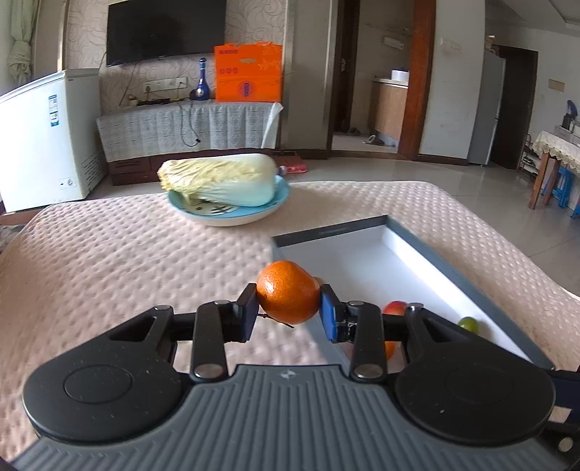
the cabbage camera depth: 39.9cm
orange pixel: (x=288, y=291)
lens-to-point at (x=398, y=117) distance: 272.4cm
